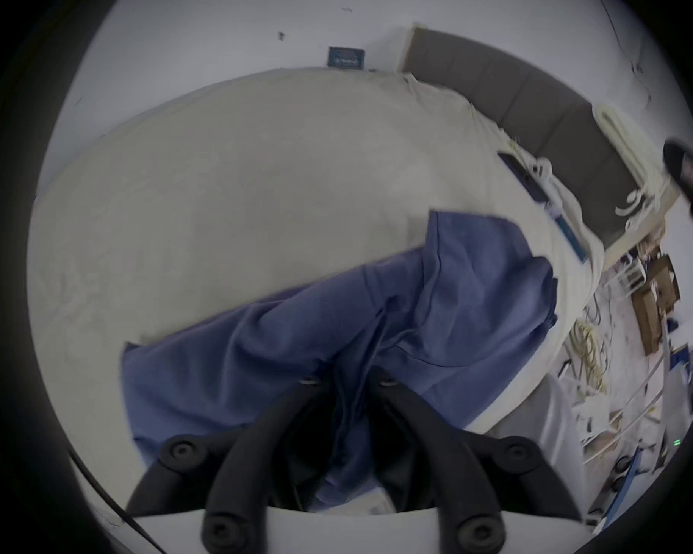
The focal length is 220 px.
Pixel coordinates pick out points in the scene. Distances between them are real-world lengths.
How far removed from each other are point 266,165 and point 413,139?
0.26 metres

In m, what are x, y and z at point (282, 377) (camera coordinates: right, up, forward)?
(-0.043, -0.067, 0.130)

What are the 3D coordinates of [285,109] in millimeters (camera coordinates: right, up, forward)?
(-126, 340, 338)

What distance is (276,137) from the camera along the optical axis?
0.28 meters

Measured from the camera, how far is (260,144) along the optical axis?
268 mm

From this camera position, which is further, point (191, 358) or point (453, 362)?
point (453, 362)

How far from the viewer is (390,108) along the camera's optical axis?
0.39 m

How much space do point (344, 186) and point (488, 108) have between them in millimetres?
657

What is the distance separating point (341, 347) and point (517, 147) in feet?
2.20

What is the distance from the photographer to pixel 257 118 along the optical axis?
311 mm

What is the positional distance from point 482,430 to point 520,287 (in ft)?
0.48

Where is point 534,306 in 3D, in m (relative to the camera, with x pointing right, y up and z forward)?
(0.187, -0.031, 0.158)

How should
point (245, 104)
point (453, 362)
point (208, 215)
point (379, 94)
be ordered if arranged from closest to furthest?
point (453, 362) → point (208, 215) → point (245, 104) → point (379, 94)

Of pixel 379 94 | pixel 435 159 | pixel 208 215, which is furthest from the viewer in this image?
pixel 379 94

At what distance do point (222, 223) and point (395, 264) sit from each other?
0.587 feet

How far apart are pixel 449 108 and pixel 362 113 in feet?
1.14

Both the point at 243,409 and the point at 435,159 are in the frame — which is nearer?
the point at 243,409

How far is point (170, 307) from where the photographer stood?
0.501 feet

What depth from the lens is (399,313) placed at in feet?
0.50

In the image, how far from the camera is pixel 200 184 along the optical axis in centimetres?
21.9

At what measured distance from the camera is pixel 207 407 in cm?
11.3

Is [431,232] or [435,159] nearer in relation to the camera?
[431,232]

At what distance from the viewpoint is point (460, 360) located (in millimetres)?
146
